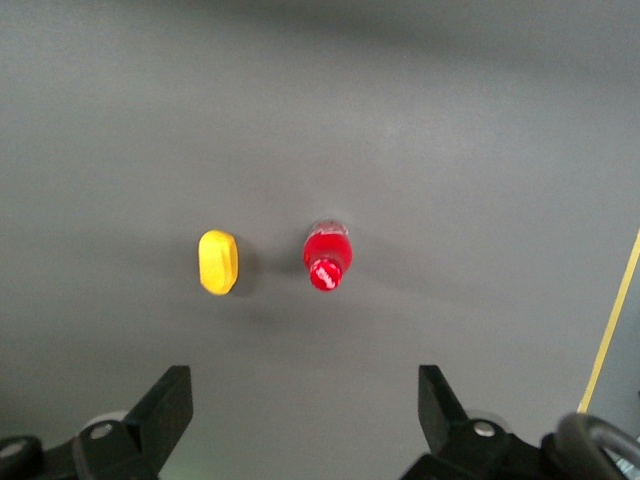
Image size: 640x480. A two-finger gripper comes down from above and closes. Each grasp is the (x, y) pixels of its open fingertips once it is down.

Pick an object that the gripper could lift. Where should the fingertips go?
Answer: [[299, 257], [353, 261]]

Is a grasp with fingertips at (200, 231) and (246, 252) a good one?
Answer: Yes

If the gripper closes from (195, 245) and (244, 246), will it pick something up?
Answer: Yes

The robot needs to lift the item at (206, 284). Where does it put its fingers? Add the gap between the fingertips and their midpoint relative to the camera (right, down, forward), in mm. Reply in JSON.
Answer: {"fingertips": [[194, 247], [246, 275]], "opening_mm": 76, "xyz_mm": [-134, 27, 496]}

